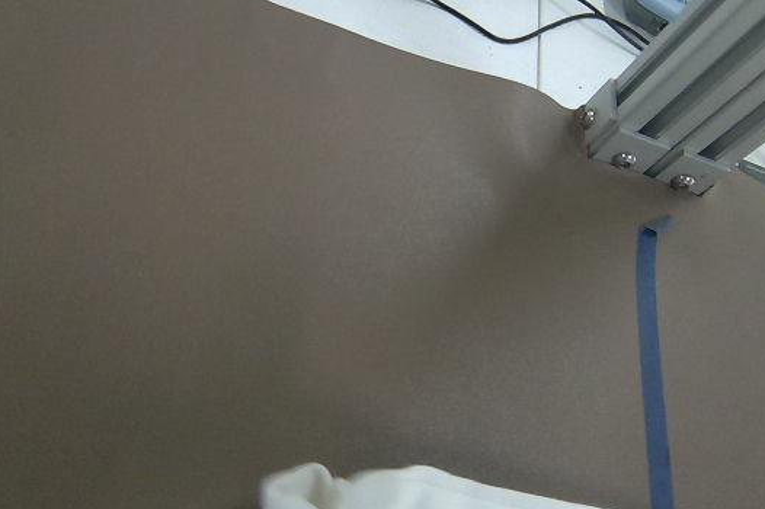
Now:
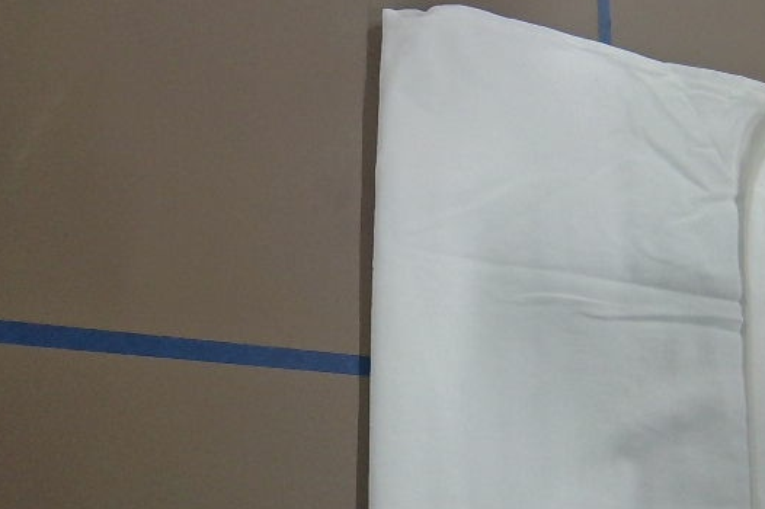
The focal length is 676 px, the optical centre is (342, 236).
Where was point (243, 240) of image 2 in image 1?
out of view
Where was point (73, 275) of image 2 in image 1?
out of view
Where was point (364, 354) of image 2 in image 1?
out of view
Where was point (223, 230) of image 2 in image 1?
out of view
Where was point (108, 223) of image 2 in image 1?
out of view
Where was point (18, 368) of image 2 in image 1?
out of view
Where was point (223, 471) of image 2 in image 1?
out of view
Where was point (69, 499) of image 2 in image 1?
out of view
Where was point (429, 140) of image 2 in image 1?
out of view
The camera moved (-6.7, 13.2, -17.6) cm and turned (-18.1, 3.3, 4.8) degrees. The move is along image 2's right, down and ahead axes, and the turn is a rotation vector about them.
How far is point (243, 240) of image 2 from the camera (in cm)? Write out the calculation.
In image 1: out of view, so can't triangulate
Depth by eye ~ 33.6 cm
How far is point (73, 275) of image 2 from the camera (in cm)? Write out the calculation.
In image 1: out of view, so can't triangulate
Depth by eye ~ 30.7 cm
